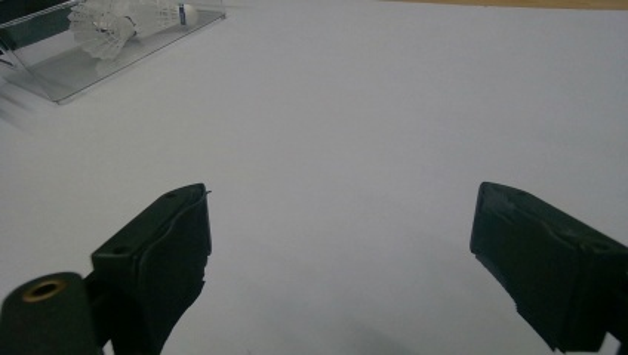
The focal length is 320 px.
Q: From where this photo was taken, how far away is the tray at pixel column 67, row 73? Report lengths in millimetres. Return JSON.
A: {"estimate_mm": 329}
Q: Can you tell how far point column 545, row 172 is from the camera? Report lengths in millimetres. Return JSON.
A: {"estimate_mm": 181}
Q: Find the real distance, not the image one, between the tray at pixel column 67, row 73 and point column 289, row 329. Report lengths in millimetres. Return JSON.
A: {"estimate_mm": 354}
Q: Work out how far point column 104, row 179 is from the camera's viewpoint. Report lengths in millimetres. Return JSON.
A: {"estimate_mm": 226}
